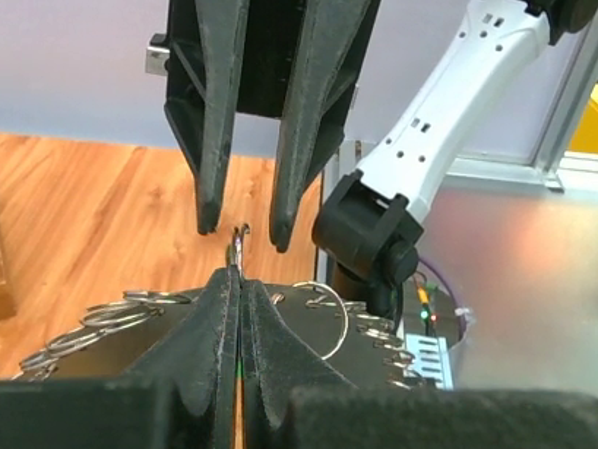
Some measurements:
Prompt: Pixel (582, 224) is how far from the camera? (Unit: mm) Tell me briefly.
Response: The distance from the camera to pixel (582, 224) is 731 mm.

Prompt: Checking: how far is pixel (396, 133) from pixel (531, 18)? (Unit: mm) Tell me briefly.
Response: The vector from pixel (396, 133) to pixel (531, 18) has a length of 137 mm.

Prompt: Camera distance of pixel (127, 57)? (Unit: mm) Tell me briefly.
Response: Relative to the camera, pixel (127, 57) sits at a depth of 757 mm.

Prompt: Quick one: depth of pixel (573, 69)? (Unit: mm) Tell me briefly.
Response: The range from the camera to pixel (573, 69) is 723 mm.

Prompt: From this vantage point, how far off is pixel (531, 18)? (Unit: mm) Tell me briefly.
Response: Relative to the camera, pixel (531, 18) sits at a depth of 472 mm.

Prompt: From where this photo was taken, how far away is pixel (453, 341)? (Unit: mm) Tell me briefly.
Response: The camera is separated from pixel (453, 341) by 574 mm.

Prompt: Range to pixel (396, 133)? (Unit: mm) Tell me briefly.
Response: The distance between the lens and pixel (396, 133) is 498 mm.

Prompt: Pixel (490, 201): less than 1000 mm from camera? Answer yes or no.
Response: yes

